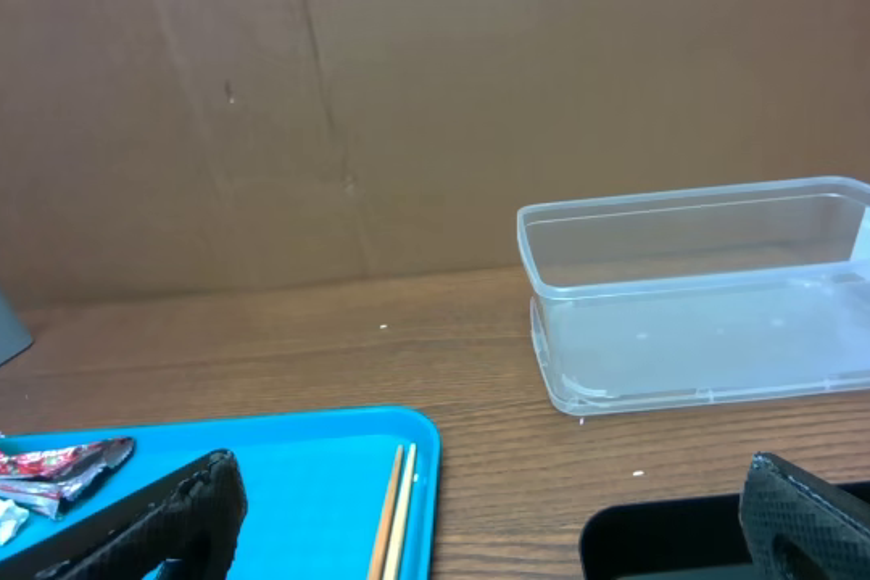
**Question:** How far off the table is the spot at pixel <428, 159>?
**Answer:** It's 14.0 cm up.

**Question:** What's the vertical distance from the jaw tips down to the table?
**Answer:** The tips are 18.5 cm up.

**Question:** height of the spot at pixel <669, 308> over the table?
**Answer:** It's 8.6 cm up.

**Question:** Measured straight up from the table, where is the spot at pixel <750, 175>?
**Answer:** It's 8.7 cm up.

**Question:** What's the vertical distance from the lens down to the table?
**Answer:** It's 25.8 cm up.

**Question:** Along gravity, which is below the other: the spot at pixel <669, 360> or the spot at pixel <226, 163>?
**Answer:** It's the spot at pixel <669, 360>.

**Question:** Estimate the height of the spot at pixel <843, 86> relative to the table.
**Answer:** It's 17.4 cm up.

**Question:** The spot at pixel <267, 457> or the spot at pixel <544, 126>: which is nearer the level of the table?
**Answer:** It's the spot at pixel <267, 457>.

